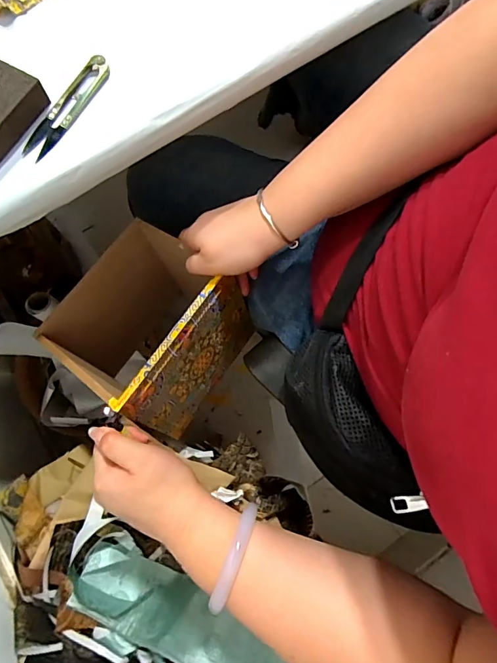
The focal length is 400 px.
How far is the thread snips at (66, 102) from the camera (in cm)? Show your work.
Edges: (103, 56), (23, 157)
True size: about 10.4 cm
Apparent size = sqrt((103 - 23)^2 + (157 - 56)^2) = 129 px
Distance = focal length * true size / apparent size = 400 * 10.4 / 129 = 32.2 cm
